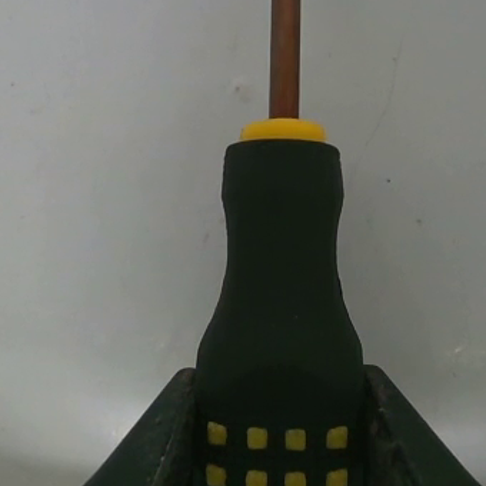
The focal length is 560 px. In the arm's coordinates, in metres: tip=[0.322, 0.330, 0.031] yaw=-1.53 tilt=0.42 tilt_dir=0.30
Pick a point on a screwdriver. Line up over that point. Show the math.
Screwdriver: pixel (280, 280)
Where the gripper would land: (280, 398)
Offset right in the image ≈ 0.002 m
Offset up in the image ≈ 0.023 m
Image right, in the arm's axes = (cos(yaw), sin(yaw)) = (cos(-1.53), sin(-1.53)) = (0.041, -0.999)
Image up, in the arm's axes = (-sin(yaw), cos(yaw)) = (0.999, 0.041)
Move = offset right × image right + offset up × image up = 0.002 × (0.041, -0.999) + 0.023 × (0.999, 0.041) = (0.023, -0.001) m
Goal = tip + move = (0.322, 0.330) + (0.023, -0.001) = (0.345, 0.329) m
Length of the move = √(0.023² + (-0.001)²) = 0.023 m
Lined up before the move (within 0.02 m)? 0.023 ≥ 0.02, so no
